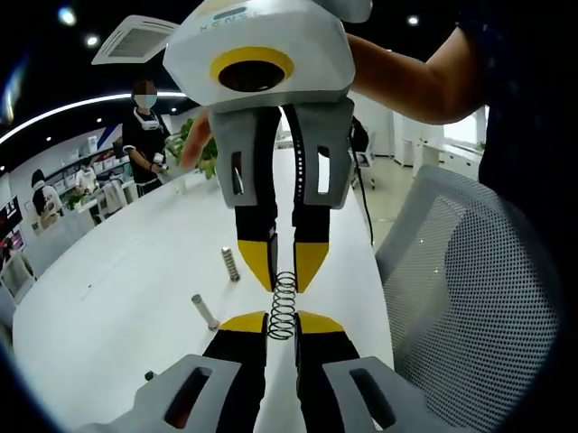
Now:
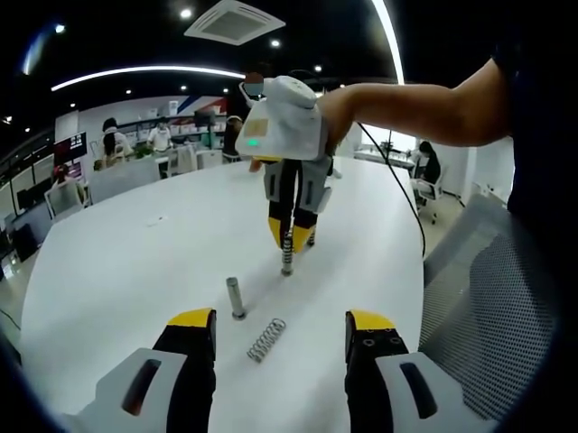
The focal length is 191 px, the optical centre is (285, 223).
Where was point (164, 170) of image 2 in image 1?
[96, 213]
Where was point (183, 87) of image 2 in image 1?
[99, 120]
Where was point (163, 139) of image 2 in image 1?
[89, 180]
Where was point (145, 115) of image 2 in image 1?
[68, 159]
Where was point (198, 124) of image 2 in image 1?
[119, 155]
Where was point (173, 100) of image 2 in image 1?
[92, 136]
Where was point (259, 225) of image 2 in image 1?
[179, 268]
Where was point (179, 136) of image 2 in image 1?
[104, 173]
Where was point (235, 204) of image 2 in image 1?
[154, 244]
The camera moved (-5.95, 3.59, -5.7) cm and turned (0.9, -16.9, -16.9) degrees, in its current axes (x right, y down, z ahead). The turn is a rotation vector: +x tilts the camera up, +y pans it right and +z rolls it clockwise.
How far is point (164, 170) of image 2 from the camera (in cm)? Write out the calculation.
Match in image 1: (96, 213)
Lens distortion: too large to triangulate
Depth by eye ≈ 249.8 cm
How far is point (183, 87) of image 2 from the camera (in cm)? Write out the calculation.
Match in image 1: (99, 120)
Lens distortion: too large to triangulate
Depth by eye ≈ 357.0 cm
